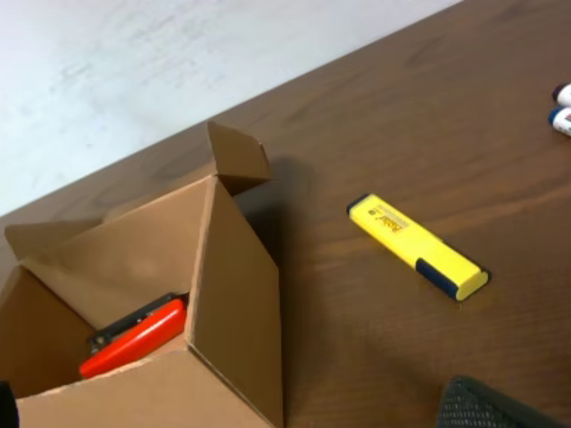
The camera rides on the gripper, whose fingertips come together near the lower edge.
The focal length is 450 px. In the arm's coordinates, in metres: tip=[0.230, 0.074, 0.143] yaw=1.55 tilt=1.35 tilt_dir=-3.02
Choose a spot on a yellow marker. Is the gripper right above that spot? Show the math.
Yellow marker: pixel (442, 265)
Where the gripper would land: below the picture
Gap right in the picture ≈ 0.063 m
Gap up in the picture ≈ 0.143 m
Picture right, in the arm's axes = (cos(yaw), sin(yaw)) = (cos(1.55), sin(1.55)) = (0.021, 1.000)
Picture up, in the arm's axes = (-sin(yaw), cos(yaw)) = (-1.000, 0.021)
Move = gap right · picture right + gap up · picture up = 0.063 · (0.021, 1.000) + 0.143 · (-1.000, 0.021) = (-0.142, 0.066) m
Target = tip + move = (0.230, 0.074) + (-0.142, 0.066) = (0.088, 0.140) m
Distance to move = √((-0.142)² + 0.066²) = 0.157 m
Lined up (within 0.02 m)? 0.157 ≥ 0.02, so no
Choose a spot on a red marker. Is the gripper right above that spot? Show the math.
Red marker: pixel (162, 324)
Where the gripper would land: below the picture
Gap right in the picture ≈ -0.134 m
Gap up in the picture ≈ 0.178 m
Picture right, in the arm's axes = (cos(yaw), sin(yaw)) = (cos(1.55), sin(1.55)) = (0.021, 1.000)
Picture up, in the arm's axes = (-sin(yaw), cos(yaw)) = (-1.000, 0.021)
Move = gap right · picture right + gap up · picture up = -0.134 · (0.021, 1.000) + 0.178 · (-1.000, 0.021) = (-0.181, -0.130) m
Target = tip + move = (0.230, 0.074) + (-0.181, -0.130) = (0.049, -0.056) m
Distance to move = √((-0.181)² + (-0.130)²) = 0.223 m
Lined up (within 0.02 m)? 0.223 ≥ 0.02, so no
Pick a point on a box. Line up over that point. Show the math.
Box: pixel (190, 400)
Where the gripper would land: below the picture
Gap right in the picture ≈ -0.077 m
Gap up in the picture ≈ 0.076 m
Picture right, in the arm's axes = (cos(yaw), sin(yaw)) = (cos(1.55), sin(1.55)) = (0.021, 1.000)
Picture up, in the arm's axes = (-sin(yaw), cos(yaw)) = (-1.000, 0.021)
Move = gap right · picture right + gap up · picture up = -0.077 · (0.021, 1.000) + 0.076 · (-1.000, 0.021) = (-0.078, -0.075) m
Target = tip + move = (0.230, 0.074) + (-0.078, -0.075) = (0.152, -0.001) m
Distance to move = √((-0.078)² + (-0.075)²) = 0.108 m
Lined up to begin with (within 0.02 m)? 0.108 ≥ 0.02, so no
